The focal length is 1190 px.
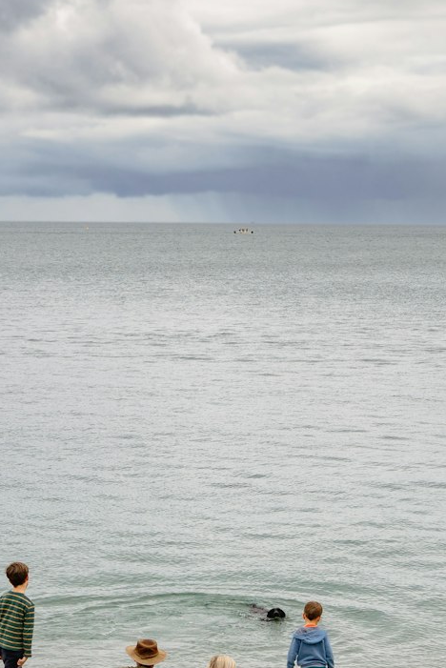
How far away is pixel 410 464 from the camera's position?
33.5 metres

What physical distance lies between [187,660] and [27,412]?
999 inches

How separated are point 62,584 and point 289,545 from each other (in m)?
5.22

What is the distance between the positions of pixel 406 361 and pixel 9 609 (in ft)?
156

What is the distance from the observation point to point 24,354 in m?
61.1

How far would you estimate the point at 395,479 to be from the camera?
1240 inches

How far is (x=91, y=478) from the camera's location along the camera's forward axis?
31207mm

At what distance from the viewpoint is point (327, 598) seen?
21.3 meters

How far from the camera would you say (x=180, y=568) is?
2307 centimetres

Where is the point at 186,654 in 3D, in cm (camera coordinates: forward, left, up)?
(1828, 56, -492)

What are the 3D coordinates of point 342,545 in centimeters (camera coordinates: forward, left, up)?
(2490, -249, -443)

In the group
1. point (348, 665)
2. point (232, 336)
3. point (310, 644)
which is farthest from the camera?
point (232, 336)

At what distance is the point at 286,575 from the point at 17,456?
13.6m

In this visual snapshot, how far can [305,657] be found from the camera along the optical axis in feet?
46.8

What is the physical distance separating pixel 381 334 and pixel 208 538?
166 feet

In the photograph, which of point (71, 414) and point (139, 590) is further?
point (71, 414)

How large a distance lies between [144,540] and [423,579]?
6009 millimetres

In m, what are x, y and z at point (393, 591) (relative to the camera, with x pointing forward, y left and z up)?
(21.84, -3.11, -4.72)

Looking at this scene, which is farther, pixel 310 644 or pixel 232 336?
pixel 232 336

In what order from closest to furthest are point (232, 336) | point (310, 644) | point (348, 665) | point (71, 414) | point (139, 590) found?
point (310, 644) → point (348, 665) → point (139, 590) → point (71, 414) → point (232, 336)

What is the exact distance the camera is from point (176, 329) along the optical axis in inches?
3068

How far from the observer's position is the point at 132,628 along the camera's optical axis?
19.6m

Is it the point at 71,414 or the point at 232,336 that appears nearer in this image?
the point at 71,414
